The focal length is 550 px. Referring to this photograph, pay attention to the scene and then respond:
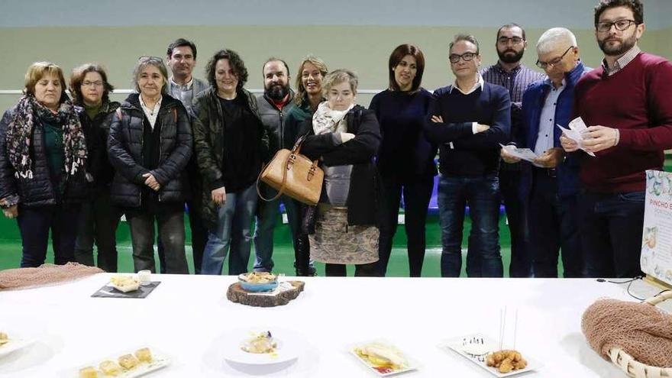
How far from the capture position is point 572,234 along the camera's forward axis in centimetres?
273

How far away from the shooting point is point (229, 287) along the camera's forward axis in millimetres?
1646

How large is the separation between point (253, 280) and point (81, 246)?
209 centimetres

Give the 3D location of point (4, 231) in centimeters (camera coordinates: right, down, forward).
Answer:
(-283, 36, 472)

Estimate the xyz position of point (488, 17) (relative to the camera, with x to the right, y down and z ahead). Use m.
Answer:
(1.44, -1.63, 5.25)

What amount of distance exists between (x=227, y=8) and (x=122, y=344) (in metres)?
4.50

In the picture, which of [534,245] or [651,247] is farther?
[534,245]

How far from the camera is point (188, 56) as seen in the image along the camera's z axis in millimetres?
3342

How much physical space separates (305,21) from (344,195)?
311 centimetres

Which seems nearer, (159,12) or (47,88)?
(47,88)

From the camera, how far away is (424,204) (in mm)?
3172

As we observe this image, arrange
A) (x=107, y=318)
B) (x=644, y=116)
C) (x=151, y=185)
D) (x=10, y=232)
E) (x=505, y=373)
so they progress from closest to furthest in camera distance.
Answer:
1. (x=505, y=373)
2. (x=107, y=318)
3. (x=644, y=116)
4. (x=151, y=185)
5. (x=10, y=232)

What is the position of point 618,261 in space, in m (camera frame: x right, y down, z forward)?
(1.07, 0.27, 2.10)

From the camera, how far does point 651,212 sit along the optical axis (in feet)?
5.34

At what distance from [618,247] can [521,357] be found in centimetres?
113

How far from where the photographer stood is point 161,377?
1.17m

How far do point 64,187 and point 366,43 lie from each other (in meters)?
3.20

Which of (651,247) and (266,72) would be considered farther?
(266,72)

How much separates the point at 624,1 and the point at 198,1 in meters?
4.09

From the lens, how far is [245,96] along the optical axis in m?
3.13

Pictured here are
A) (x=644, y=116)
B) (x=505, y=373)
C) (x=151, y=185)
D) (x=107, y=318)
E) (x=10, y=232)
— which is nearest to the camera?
(x=505, y=373)

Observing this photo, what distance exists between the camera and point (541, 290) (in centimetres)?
170

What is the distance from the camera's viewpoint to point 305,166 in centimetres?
264
